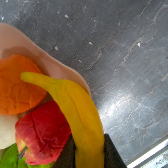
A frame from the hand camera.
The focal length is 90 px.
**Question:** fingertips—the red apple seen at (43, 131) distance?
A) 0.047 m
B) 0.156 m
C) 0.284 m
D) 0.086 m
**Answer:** A)

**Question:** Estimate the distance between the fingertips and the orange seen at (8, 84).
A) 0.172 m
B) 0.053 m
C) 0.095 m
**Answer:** C)

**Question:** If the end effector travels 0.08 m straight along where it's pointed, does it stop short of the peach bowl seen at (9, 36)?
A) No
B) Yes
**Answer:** A)

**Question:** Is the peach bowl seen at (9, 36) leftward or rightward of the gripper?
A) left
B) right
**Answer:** A)

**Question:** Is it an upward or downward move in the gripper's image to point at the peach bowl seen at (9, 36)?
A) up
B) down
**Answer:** A)

